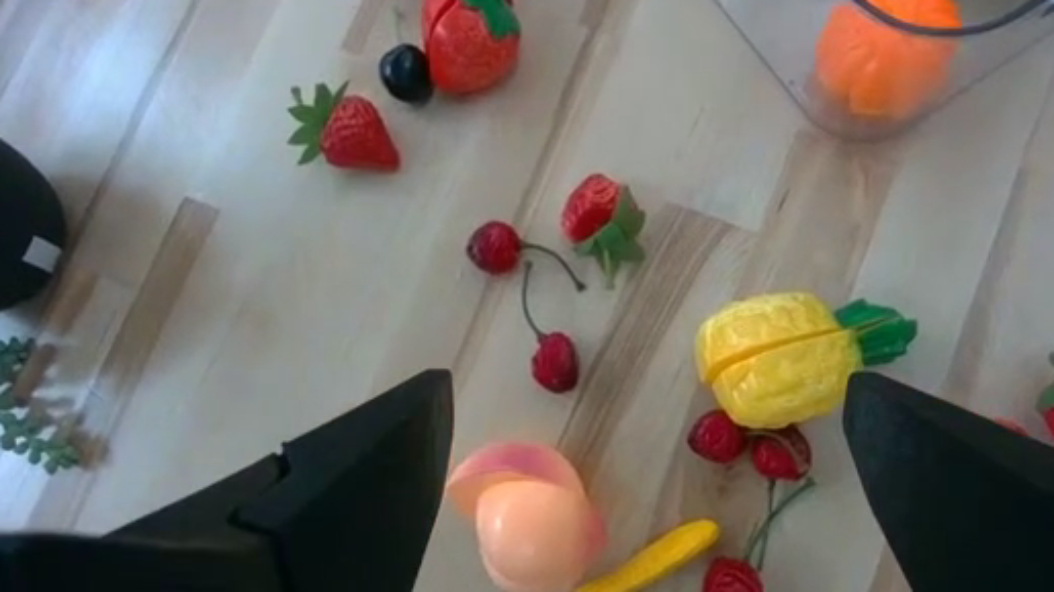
Toward the small strawberry at <600, 212>, the yellow fruit at <778, 349> must move in the image in this vertical direction: up.
To reach the small strawberry at <600, 212>, the yellow fruit at <778, 349> would have to move horizontally in the image, toward the left.
